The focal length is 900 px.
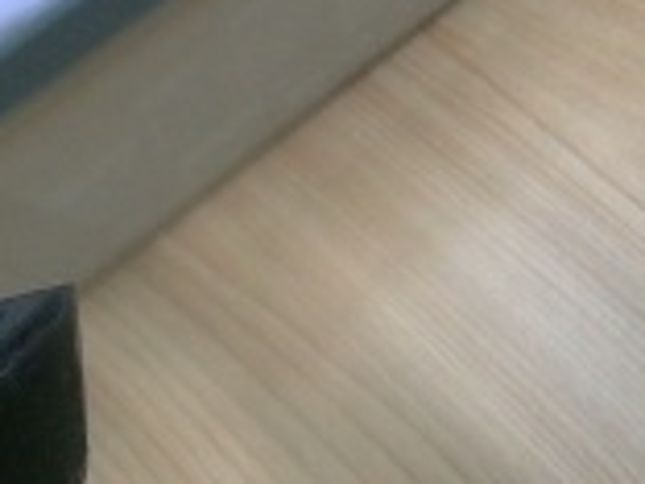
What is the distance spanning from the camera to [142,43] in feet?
0.699

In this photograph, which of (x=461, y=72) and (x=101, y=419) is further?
(x=461, y=72)

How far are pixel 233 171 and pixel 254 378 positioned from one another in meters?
0.070

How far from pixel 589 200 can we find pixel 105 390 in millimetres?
141

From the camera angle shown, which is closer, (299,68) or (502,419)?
(502,419)

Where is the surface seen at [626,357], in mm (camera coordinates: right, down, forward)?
(75, 29, 218)

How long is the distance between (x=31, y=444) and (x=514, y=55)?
226mm

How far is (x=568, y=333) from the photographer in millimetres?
224

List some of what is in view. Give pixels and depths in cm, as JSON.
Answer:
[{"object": "tray", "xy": [146, 72], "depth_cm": 22.1}]

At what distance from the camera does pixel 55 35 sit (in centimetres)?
19.5

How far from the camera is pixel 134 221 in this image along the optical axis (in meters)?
0.254

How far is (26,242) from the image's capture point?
0.756 feet

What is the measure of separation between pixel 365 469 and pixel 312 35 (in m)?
0.119

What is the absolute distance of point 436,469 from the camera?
21.3 cm

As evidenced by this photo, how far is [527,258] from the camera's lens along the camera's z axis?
23.8 cm

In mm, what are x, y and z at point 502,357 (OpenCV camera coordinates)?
(45, 29, 224)

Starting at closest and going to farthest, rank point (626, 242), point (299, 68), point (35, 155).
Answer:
point (35, 155), point (626, 242), point (299, 68)

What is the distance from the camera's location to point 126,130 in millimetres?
228
